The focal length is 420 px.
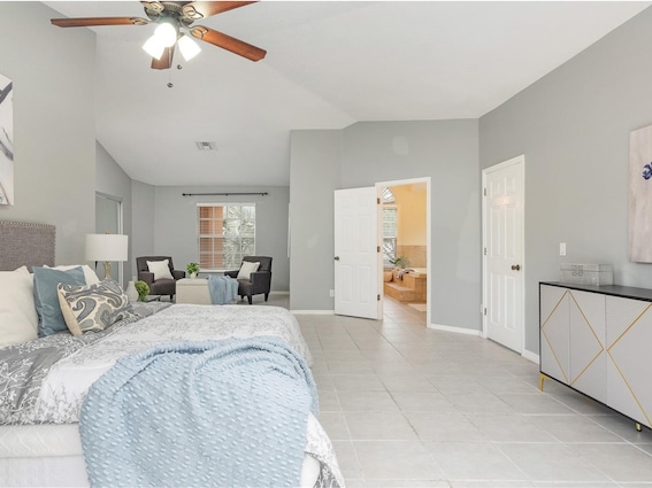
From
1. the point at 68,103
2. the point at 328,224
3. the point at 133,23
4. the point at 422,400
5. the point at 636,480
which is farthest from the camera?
the point at 328,224

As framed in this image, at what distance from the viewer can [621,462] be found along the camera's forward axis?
222 cm

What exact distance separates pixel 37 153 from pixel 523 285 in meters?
4.62

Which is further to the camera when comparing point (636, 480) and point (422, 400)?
point (422, 400)

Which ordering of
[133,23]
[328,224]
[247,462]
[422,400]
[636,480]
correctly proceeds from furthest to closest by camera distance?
[328,224] > [422,400] > [133,23] > [636,480] > [247,462]

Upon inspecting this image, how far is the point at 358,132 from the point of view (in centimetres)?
642

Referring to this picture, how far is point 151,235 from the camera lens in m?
9.75

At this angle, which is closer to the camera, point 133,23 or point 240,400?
point 240,400

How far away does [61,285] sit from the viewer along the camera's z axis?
2595 millimetres

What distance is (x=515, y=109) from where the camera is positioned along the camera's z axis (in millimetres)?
4560

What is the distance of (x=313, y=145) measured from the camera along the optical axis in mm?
6738

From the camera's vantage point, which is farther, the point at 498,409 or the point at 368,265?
the point at 368,265

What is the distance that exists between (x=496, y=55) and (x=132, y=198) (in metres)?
8.01

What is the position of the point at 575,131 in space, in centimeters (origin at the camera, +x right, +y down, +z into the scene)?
(217, -98, 359)

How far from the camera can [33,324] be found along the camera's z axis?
96.4 inches

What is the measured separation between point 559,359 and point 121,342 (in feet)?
9.84

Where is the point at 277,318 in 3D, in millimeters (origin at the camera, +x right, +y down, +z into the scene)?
(-356, 553, 3083)

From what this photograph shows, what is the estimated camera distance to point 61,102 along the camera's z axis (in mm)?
3546

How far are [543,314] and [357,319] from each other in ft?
10.6

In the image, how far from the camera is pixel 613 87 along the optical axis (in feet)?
10.3

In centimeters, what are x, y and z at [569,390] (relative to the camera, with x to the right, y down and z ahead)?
(194, 117, 329)

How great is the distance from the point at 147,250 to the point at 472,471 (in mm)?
8939

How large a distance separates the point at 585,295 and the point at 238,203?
8.12 meters
